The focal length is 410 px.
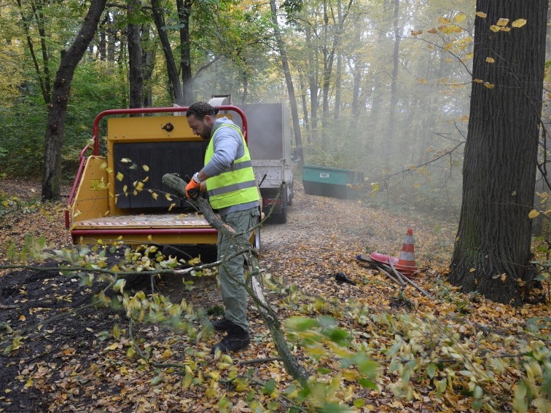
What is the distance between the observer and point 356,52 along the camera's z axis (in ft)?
93.6

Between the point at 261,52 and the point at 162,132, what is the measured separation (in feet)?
43.2

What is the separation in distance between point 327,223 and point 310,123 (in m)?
21.7

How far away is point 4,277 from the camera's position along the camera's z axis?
230 inches

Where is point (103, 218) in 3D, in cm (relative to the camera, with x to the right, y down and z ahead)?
(-239, 16, 570)

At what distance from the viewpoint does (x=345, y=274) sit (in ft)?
19.5

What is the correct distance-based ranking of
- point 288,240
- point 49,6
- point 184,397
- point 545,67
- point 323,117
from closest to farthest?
point 184,397, point 545,67, point 288,240, point 49,6, point 323,117

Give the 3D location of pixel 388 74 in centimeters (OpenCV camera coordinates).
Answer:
(727, -852, 2656)

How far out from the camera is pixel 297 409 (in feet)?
5.60

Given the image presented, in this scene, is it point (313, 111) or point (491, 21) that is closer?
point (491, 21)

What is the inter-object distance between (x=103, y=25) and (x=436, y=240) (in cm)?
1277

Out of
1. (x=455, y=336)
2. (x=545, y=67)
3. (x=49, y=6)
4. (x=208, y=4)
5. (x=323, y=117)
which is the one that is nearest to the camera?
(x=455, y=336)

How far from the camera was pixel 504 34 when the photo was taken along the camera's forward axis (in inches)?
195

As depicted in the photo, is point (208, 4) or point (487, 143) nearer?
point (487, 143)

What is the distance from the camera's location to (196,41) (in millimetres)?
13689

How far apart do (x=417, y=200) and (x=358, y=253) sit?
8560 mm

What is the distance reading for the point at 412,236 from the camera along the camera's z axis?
609cm

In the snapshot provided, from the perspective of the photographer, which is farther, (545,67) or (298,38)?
(298,38)

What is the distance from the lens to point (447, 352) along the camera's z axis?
7.51ft

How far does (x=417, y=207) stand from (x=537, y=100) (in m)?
10.2

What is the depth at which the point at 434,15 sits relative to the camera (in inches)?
825

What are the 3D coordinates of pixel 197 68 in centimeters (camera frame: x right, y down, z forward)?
(-371, -656, 1942)

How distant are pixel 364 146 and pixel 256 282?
69.6 ft
